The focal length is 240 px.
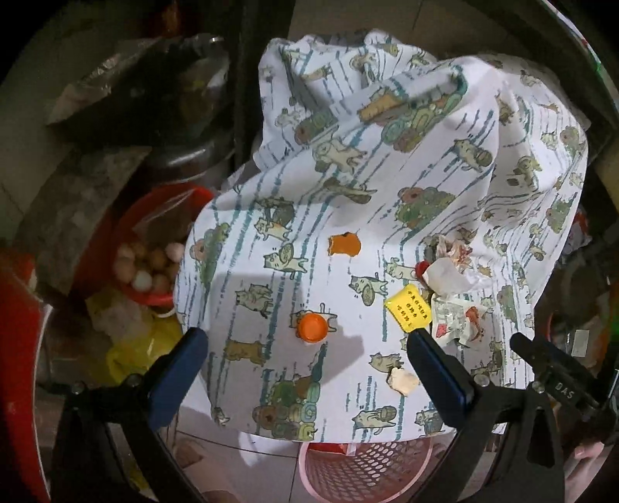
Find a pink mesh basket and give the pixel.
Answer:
(368, 468)

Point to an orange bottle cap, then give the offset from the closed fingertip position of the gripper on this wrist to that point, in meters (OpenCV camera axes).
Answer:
(313, 327), offset (0.007, 0.033, 0.105)

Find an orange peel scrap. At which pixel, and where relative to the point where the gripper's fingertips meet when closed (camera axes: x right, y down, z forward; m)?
(344, 245), offset (0.046, -0.054, 0.161)

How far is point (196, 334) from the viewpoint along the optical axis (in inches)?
3.74

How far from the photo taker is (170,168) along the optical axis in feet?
1.213

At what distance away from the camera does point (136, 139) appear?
12.22 inches

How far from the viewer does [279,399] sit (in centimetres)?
20.5

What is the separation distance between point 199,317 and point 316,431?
6.82 inches

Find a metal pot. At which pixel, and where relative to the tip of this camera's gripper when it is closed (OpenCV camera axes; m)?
(194,97), offset (-0.162, -0.269, 0.121)

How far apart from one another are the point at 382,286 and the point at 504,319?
10.36 inches

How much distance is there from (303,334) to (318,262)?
89 millimetres

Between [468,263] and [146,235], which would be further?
[146,235]

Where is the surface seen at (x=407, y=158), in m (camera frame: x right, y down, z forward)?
(0.088, -0.090, 0.183)

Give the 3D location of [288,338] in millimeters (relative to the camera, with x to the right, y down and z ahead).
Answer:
(-19, 80, 236)

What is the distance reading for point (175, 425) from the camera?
396mm

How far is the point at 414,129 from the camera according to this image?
5.57 inches

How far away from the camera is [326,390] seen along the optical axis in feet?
0.710

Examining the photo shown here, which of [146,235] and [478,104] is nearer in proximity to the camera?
[478,104]

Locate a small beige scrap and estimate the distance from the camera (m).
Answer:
(402, 381), 0.232 m

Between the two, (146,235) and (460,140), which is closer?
(460,140)

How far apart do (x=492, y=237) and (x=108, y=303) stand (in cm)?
70.1

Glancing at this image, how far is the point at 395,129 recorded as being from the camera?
0.145 metres

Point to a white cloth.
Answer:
(387,201)
